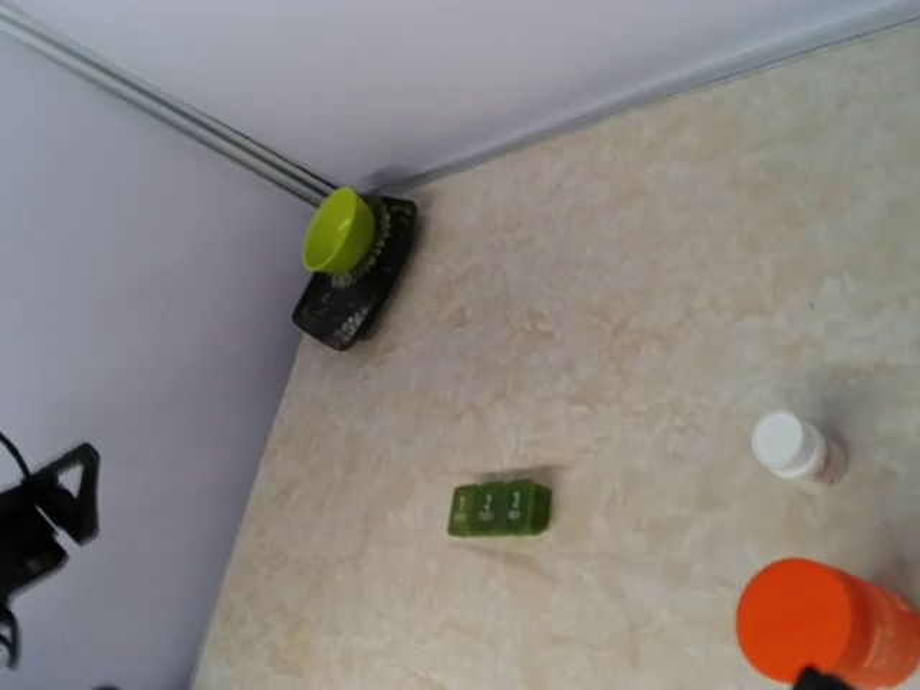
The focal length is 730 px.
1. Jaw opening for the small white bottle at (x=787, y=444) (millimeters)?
Best guess: 31 mm.
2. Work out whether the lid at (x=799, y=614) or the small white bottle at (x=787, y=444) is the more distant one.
The small white bottle is the more distant one.
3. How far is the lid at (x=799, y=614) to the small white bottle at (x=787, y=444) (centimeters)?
It comes to 10.7 cm.
